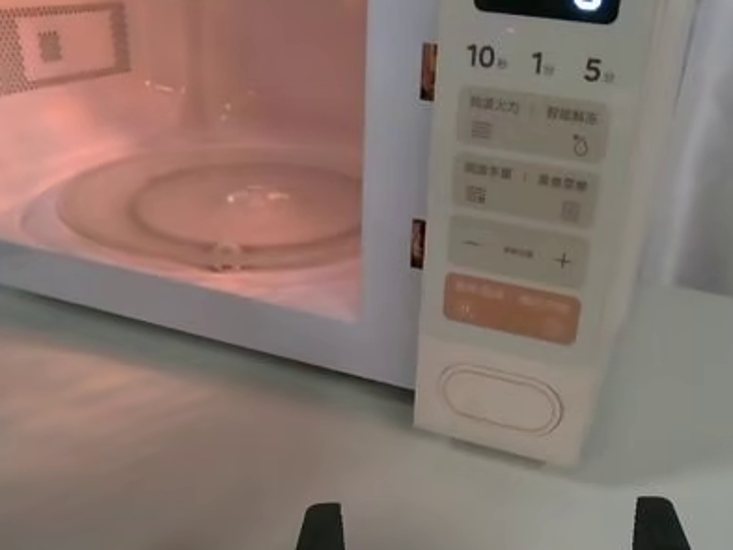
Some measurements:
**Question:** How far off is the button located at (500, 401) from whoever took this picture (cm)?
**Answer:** 32.8 cm

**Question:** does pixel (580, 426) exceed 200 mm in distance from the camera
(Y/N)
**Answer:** Y

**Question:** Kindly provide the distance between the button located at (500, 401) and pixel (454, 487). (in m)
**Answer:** 0.047 m

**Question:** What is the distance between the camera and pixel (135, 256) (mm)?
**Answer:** 446 mm

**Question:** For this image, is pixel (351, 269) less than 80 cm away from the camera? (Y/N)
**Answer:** Y

